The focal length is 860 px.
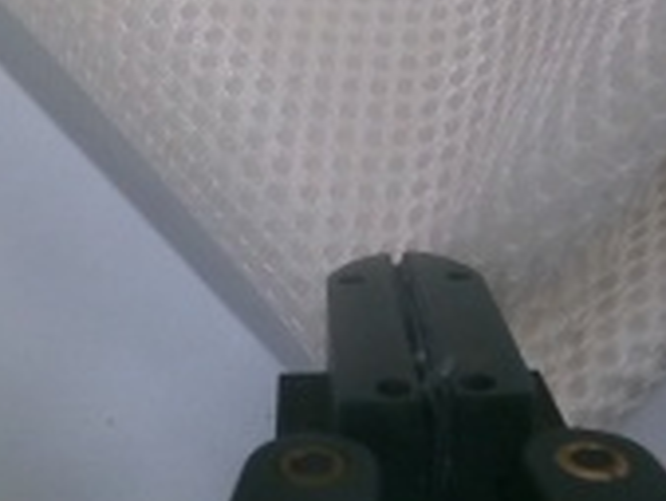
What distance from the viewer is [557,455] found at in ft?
0.24

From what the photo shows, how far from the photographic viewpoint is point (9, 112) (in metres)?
0.18

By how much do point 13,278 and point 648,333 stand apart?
115 millimetres

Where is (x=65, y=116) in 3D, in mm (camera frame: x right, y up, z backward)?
(-57, 28, -181)

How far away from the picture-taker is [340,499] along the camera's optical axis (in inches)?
2.66

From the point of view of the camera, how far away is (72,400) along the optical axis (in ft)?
0.49

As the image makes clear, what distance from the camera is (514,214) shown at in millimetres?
133

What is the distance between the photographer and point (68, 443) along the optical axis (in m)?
0.14

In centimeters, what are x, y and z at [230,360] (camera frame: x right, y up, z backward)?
(-1.8, -2.0, -15.3)

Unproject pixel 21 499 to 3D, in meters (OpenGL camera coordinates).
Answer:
(-0.052, -0.041, -0.140)

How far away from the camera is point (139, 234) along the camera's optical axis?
0.551 ft

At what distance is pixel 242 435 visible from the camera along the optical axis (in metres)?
0.15

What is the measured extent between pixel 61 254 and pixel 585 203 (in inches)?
3.82

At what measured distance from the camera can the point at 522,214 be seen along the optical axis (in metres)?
0.13
